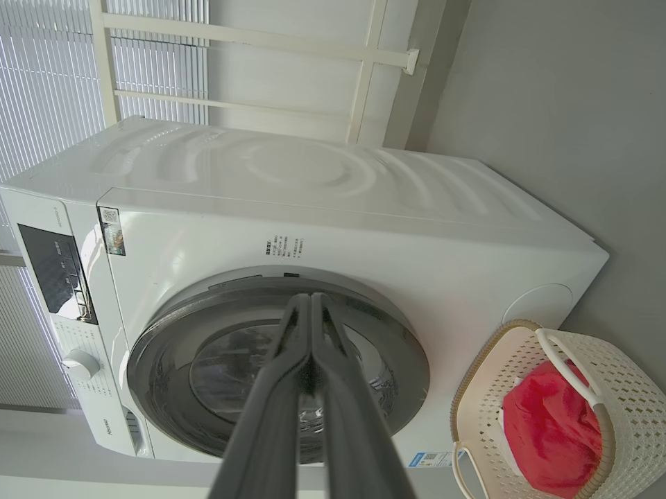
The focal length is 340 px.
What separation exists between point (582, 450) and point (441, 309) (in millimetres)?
234

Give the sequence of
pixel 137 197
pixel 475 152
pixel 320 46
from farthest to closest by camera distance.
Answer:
1. pixel 320 46
2. pixel 475 152
3. pixel 137 197

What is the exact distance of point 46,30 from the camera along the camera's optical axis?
106.5cm

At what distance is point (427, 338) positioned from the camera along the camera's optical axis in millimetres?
524

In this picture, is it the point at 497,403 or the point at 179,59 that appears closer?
the point at 497,403

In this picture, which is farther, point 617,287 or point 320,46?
point 320,46

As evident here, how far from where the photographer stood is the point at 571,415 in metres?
0.417

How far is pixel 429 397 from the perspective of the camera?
22.85 inches

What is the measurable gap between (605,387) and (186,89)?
1389 mm

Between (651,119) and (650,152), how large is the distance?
0.166 ft

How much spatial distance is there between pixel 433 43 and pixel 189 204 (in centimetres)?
114.4

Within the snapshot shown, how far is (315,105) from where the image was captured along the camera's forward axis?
137.0 centimetres

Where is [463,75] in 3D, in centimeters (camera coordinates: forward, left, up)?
(117.6, -41.9, 56.2)

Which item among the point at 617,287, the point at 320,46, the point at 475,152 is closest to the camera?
the point at 617,287

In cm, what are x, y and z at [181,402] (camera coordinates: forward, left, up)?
(53.3, 25.7, -25.9)

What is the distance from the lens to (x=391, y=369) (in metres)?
0.498

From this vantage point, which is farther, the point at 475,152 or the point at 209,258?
the point at 475,152

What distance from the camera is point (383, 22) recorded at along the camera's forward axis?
127.7cm

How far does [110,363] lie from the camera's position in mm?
529

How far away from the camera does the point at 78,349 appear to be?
0.510 m

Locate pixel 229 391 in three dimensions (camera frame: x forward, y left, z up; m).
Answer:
(0.565, 0.181, -0.251)

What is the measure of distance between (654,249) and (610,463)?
1.045 feet

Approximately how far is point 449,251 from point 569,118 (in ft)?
1.517
